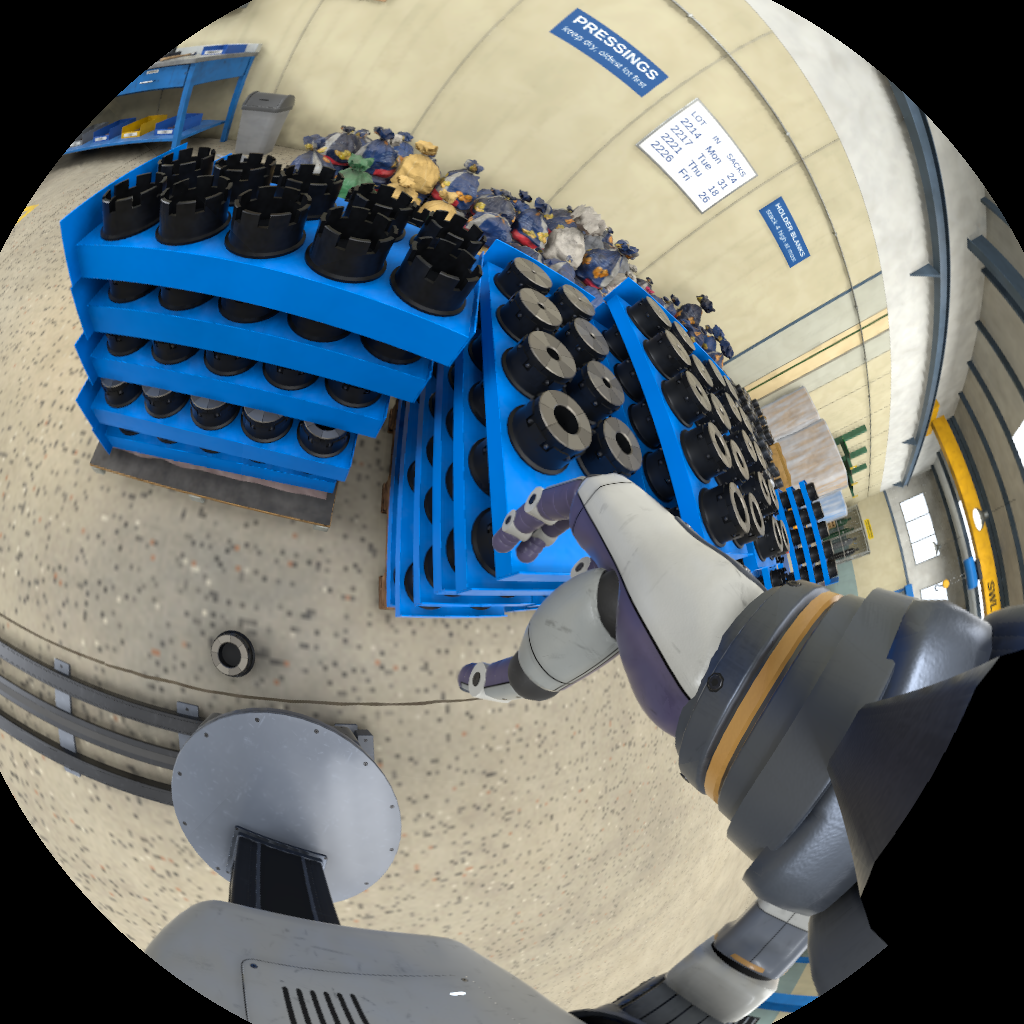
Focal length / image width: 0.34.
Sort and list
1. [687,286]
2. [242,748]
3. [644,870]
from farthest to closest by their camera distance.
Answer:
[687,286], [644,870], [242,748]

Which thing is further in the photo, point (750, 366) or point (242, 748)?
point (750, 366)

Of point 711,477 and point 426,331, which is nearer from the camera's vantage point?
point 426,331

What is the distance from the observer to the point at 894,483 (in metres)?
6.303

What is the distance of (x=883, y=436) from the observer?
4284mm

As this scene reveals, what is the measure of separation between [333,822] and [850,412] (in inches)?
300.25

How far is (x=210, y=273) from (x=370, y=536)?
29.77 inches

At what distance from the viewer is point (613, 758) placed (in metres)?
1.106

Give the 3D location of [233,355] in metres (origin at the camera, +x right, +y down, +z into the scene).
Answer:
(-0.443, -0.249, 0.384)

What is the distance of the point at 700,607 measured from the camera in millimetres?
67

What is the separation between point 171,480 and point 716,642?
0.959 meters

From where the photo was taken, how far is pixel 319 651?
716 mm

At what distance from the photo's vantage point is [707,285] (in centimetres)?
251.5

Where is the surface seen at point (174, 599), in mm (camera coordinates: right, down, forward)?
(-805, 209, 525)

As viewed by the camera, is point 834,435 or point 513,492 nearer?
point 513,492

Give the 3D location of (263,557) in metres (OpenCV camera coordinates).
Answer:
(-0.620, 0.114, 0.704)

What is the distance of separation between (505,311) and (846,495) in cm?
1244.4

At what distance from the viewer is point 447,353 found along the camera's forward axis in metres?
0.427

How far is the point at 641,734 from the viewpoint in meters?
1.233

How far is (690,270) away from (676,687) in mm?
3675

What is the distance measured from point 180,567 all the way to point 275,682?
14.50 inches

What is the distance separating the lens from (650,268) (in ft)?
8.061

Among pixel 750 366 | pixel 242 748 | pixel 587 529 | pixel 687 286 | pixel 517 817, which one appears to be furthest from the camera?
pixel 750 366
